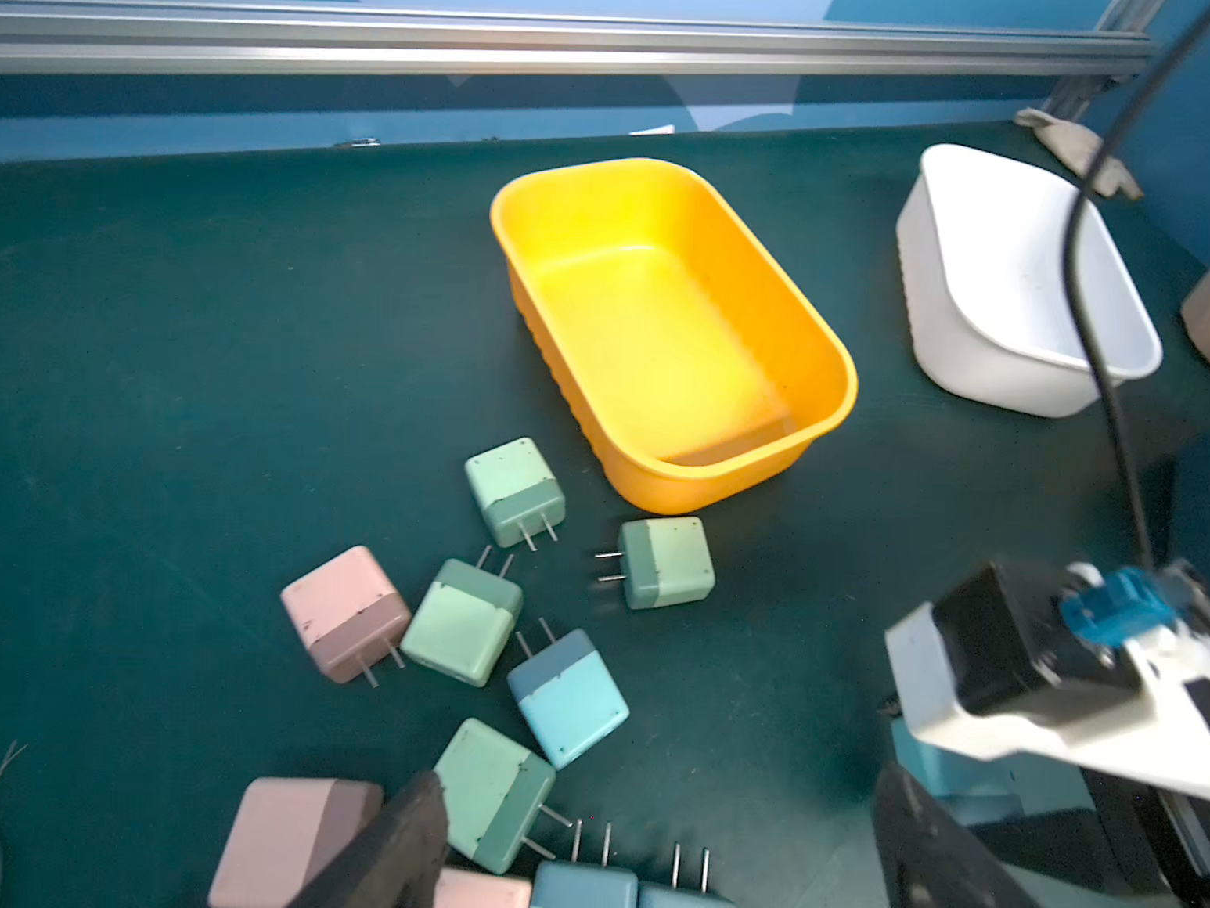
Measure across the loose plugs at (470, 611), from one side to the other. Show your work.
Actual size ≈ 4.3 cm
Edges: (427, 589), (509, 631)
Size in the image = √((509 - 427)² + (631 - 589)²) = 92 px
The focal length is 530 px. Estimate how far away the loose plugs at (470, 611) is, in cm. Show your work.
Depth = focal length · actual size / size in the image = 530 · 4.3 / 92 = 24.8 cm
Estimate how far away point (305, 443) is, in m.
0.295
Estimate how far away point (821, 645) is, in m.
0.289
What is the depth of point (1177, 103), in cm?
57.1
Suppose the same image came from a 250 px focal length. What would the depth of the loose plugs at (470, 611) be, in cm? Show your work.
Depth = focal length · actual size / size in the image = 250 · 4.3 / 92 = 11.7 cm
